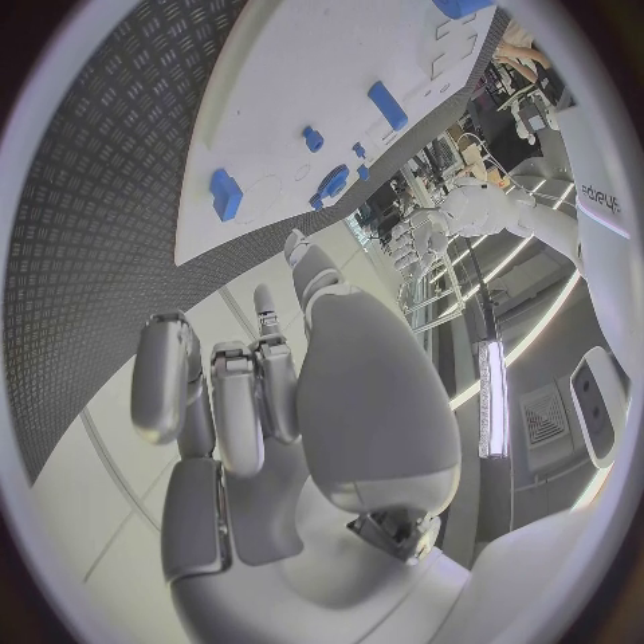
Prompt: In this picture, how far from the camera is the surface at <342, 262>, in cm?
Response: 150.3 centimeters from the camera.

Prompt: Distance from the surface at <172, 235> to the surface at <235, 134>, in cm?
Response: I get 9.3 centimeters.

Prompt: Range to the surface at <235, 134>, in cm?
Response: That's 7.4 centimeters.

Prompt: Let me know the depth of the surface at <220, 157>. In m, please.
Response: About 0.093 meters.

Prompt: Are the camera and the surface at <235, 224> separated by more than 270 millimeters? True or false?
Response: false

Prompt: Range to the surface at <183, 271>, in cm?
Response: Approximately 17.5 centimeters.

